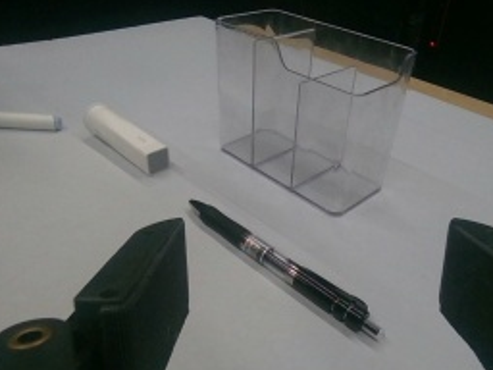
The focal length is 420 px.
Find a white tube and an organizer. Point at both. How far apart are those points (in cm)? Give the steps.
White tube: pixel (133, 143), depth ≈ 30.8 cm
Organizer: pixel (314, 132), depth ≈ 26.2 cm
Gap across the image ≈ 12.9 cm
Depth gap = 30.8 − 26.2 = 4.6 cm
Total distance = √(gap across the image² + depth gap²) = √(12.9² + 4.6²) = 13.7 cm
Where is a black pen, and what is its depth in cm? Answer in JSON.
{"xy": [330, 297], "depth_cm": 21.5}
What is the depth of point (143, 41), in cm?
57.6
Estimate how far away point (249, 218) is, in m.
0.28
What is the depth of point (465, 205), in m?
0.31
